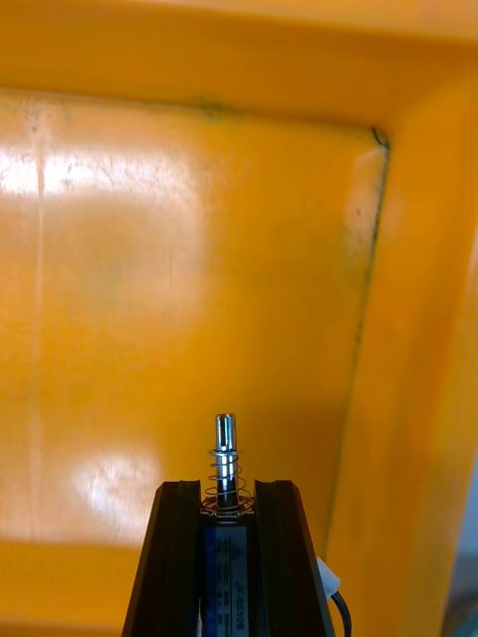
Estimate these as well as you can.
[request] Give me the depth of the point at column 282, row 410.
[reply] 192 mm.
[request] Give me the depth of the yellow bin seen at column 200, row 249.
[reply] 179 mm.
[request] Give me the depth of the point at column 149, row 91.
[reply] 158 mm.
